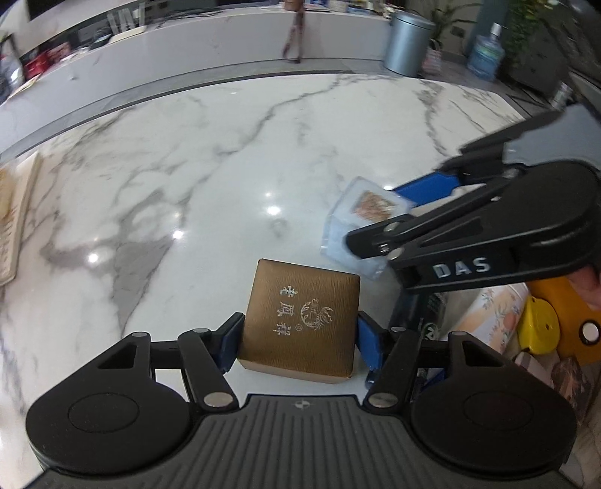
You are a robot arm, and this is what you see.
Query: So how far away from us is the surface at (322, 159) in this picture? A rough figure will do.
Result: 26 cm.
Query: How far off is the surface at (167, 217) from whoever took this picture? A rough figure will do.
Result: 21 cm.
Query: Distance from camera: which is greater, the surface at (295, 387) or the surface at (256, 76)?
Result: The surface at (256, 76).
